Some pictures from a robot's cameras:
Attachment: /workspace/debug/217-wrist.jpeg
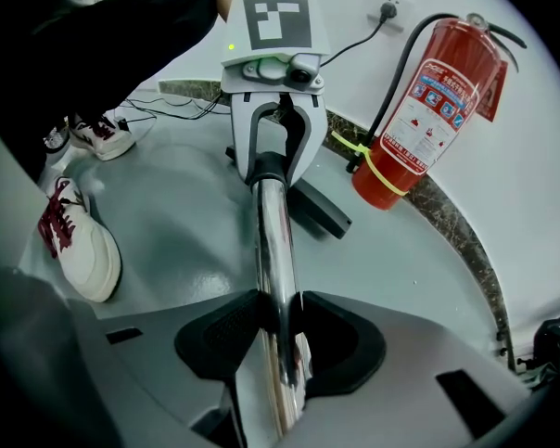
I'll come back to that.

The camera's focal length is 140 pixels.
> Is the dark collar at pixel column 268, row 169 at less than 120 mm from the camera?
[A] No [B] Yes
A
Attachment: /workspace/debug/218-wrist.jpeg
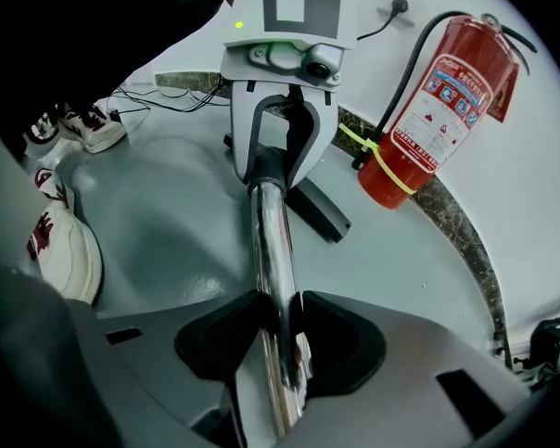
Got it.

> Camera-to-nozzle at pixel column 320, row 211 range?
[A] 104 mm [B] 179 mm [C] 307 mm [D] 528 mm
B
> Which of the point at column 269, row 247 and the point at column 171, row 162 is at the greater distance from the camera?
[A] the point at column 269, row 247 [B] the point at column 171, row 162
B
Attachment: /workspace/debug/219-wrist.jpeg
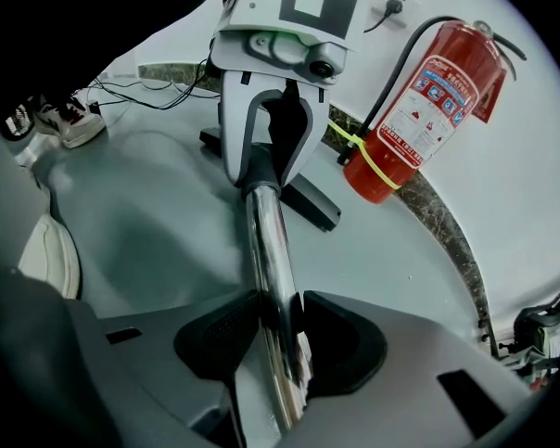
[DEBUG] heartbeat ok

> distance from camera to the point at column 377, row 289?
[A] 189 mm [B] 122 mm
A
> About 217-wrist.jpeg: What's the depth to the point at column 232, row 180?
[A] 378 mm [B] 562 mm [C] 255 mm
C
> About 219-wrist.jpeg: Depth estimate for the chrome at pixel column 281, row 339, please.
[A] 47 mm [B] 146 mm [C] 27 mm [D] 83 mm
D
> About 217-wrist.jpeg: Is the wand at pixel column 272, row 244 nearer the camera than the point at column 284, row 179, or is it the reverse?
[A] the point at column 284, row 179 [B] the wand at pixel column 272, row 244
B
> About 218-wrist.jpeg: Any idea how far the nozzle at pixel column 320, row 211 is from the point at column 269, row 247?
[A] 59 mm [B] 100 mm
B
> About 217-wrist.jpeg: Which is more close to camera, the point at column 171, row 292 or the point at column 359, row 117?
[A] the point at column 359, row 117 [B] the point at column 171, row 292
B
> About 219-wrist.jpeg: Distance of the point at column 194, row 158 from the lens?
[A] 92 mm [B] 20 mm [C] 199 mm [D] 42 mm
C
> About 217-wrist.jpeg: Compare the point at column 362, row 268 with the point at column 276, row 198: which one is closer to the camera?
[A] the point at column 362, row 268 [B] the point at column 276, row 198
B
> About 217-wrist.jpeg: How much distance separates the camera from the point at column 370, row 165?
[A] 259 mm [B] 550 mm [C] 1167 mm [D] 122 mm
A
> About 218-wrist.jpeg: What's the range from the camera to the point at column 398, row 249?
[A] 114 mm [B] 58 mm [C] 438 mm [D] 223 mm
D
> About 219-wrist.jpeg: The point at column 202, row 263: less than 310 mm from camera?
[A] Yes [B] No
A
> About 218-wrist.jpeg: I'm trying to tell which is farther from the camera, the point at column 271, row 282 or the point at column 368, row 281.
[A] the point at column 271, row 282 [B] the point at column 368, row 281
B
